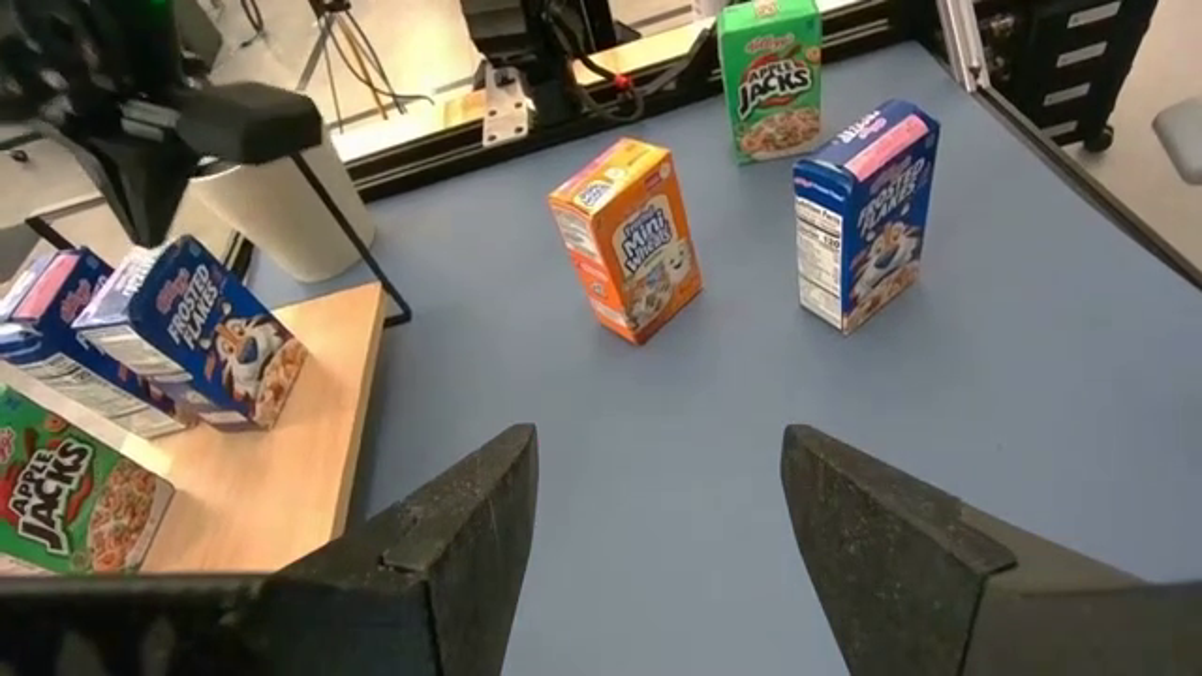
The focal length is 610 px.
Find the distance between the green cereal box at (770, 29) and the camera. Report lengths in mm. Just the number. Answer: 445
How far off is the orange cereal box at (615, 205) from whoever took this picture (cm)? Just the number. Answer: 36.1
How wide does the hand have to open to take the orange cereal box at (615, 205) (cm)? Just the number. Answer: 8.1
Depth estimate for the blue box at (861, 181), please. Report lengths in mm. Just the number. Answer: 315
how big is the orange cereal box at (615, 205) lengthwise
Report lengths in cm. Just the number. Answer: 12.5
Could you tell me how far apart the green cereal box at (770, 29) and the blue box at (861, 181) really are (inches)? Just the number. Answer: 7.8
